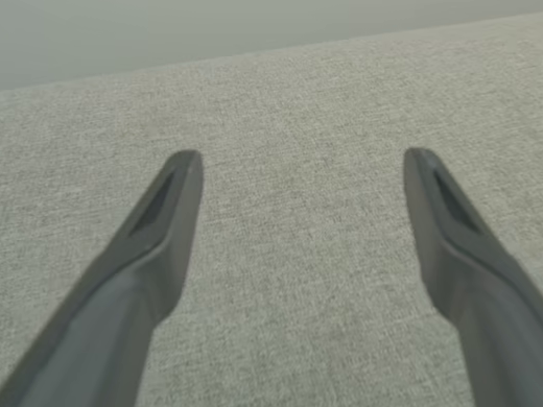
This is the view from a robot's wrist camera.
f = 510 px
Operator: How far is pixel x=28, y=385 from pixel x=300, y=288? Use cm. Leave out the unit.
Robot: 12.1
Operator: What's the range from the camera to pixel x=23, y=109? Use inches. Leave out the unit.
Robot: 11.3
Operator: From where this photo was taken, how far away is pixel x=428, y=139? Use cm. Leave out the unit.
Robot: 23.3
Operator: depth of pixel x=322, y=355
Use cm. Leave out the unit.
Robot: 15.9
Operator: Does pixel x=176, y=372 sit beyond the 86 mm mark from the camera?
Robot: yep
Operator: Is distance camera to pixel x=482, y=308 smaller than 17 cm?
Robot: yep
